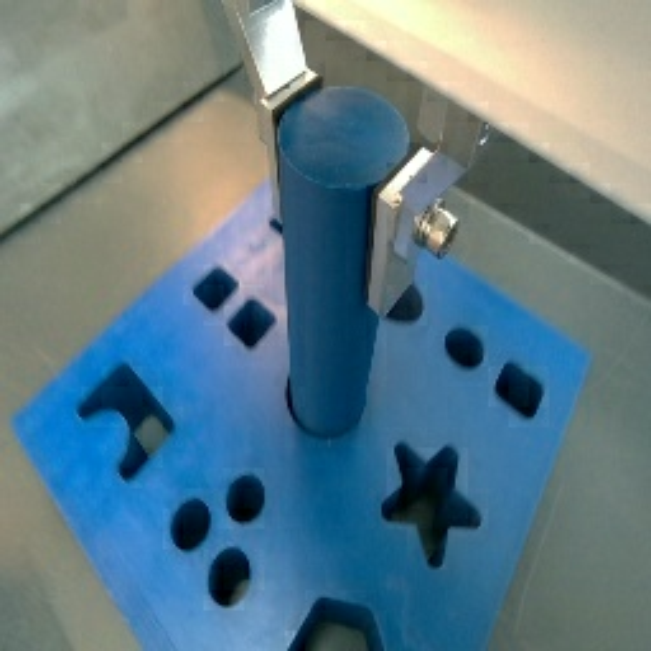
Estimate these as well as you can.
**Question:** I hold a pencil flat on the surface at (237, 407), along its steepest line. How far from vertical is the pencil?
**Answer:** 90 degrees

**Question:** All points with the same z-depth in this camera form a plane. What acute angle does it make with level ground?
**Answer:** 37 degrees

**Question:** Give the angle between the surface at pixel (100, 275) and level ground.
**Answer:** 0 degrees

